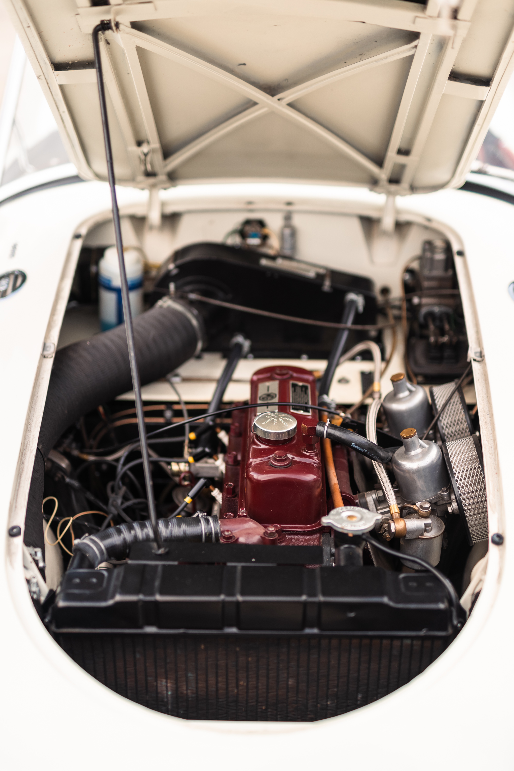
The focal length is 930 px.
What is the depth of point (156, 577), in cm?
116.0
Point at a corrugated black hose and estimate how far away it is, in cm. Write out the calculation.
Position in the image: (139, 533)
Edge pixels: (73, 550), (218, 523)
Size in pixels = √((218 - 73)² + (550 - 523)²) = 147 px
Actual size ≈ 20.1 cm
Distance from the camera = focal length · actual size / size in pixels = 930 · 20.1 / 147 = 127.2 cm
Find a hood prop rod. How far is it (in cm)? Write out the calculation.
Position in the image: (123, 287)
Edge pixels: (96, 24), (158, 553)
Size in pixels = √((158 - 96)² + (553 - 24)²) = 533 px
Actual size ≈ 74.3 cm
Distance from the camera = focal length · actual size / size in pixels = 930 · 74.3 / 533 = 129.6 cm
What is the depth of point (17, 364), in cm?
142.7
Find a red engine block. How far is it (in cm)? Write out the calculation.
Position in the image: (279, 476)
Edge pixels: (273, 541), (285, 367)
Size in pixels = √((285 - 273)² + (541 - 367)²) = 174 px
Actual size ≈ 25.2 cm
Distance from the camera = focal length · actual size / size in pixels = 930 · 25.2 / 174 = 134.7 cm
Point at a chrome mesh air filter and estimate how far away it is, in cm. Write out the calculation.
Position in the image: (468, 485)
Edge pixels: (460, 439), (478, 541)
Size in pixels = √((478 - 460)² + (541 - 439)²) = 104 px
Actual size ≈ 15.0 cm
Distance from the camera = focal length · actual size / size in pixels = 930 · 15.0 / 104 = 134.1 cm
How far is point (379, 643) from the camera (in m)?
1.15
